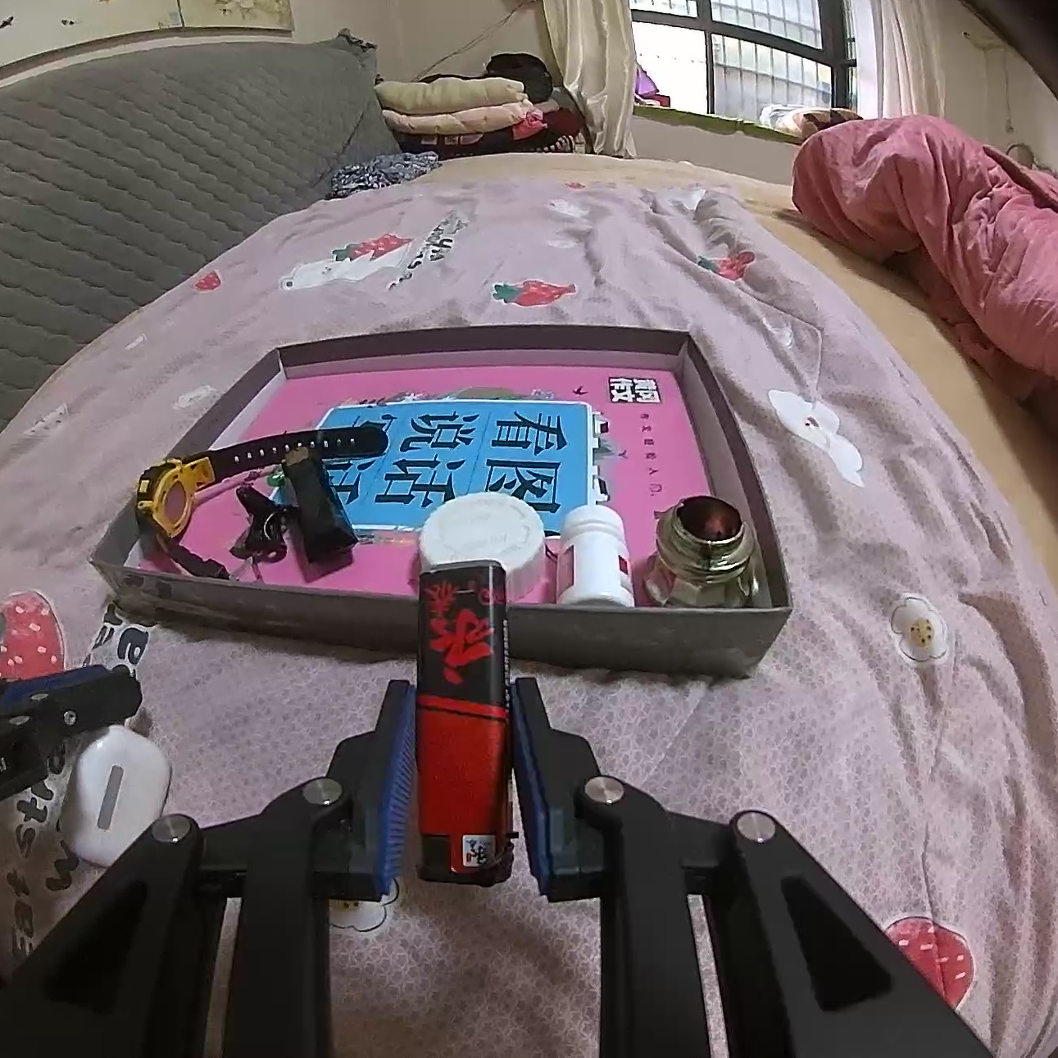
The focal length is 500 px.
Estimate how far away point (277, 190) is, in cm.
85.2
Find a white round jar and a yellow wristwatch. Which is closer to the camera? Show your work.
White round jar: at (482, 533), depth: about 19.3 cm
Yellow wristwatch: at (168, 492), depth: about 22.9 cm
Compare the depths: 19.3 < 22.9
Closer: white round jar
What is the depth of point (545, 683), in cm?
16.8
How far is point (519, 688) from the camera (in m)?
0.113
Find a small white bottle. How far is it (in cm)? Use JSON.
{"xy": [592, 558], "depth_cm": 16.6}
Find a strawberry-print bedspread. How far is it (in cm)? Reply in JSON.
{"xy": [715, 771], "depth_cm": 13.3}
